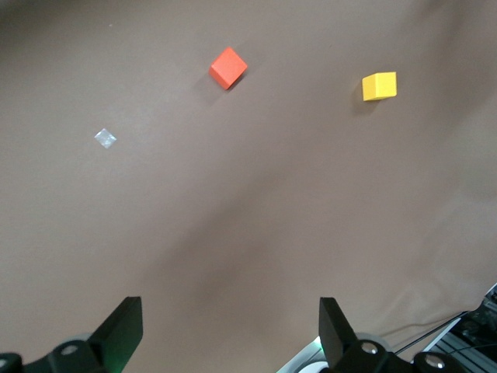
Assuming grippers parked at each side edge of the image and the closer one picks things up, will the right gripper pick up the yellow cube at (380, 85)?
Yes
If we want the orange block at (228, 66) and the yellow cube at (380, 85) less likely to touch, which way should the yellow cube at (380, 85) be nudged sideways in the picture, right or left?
Right
